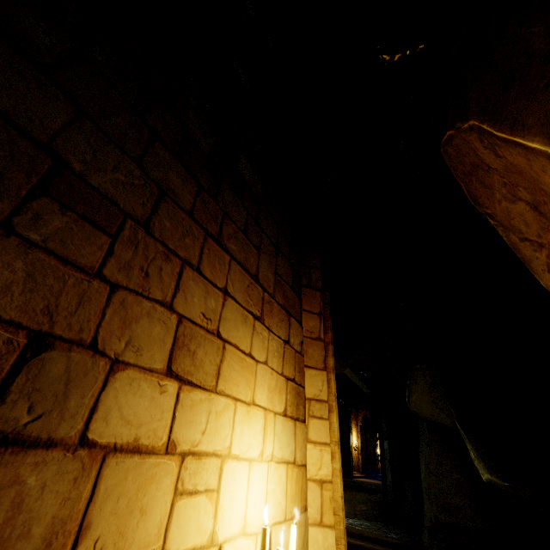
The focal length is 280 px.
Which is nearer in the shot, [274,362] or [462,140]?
[462,140]

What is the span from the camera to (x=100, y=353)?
116cm

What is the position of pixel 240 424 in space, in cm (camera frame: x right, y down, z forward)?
(-24, 102, 187)

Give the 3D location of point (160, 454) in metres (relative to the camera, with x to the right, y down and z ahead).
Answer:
(-0.54, 0.85, 1.30)

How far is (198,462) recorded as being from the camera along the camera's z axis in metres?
1.49

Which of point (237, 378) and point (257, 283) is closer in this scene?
point (237, 378)

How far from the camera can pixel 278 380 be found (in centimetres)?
246

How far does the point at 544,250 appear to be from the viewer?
6.32ft

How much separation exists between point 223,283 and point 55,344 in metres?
1.12

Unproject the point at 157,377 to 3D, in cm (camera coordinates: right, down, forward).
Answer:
(-59, 51, 138)

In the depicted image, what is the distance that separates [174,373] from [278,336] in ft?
4.31

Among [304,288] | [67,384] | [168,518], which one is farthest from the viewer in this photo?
[304,288]

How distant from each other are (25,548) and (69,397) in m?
0.42

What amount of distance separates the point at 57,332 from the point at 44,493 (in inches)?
20.7

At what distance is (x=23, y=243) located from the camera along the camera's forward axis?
101 centimetres

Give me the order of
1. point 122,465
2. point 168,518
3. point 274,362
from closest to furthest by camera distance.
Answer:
point 122,465
point 168,518
point 274,362

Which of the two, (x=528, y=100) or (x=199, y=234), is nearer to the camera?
(x=528, y=100)

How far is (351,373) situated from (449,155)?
1051 cm

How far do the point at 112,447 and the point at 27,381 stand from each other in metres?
0.43

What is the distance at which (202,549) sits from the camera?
1385mm

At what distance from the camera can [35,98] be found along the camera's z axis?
3.77 feet

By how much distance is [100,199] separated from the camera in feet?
4.32

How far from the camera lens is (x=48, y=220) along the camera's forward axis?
3.61 ft
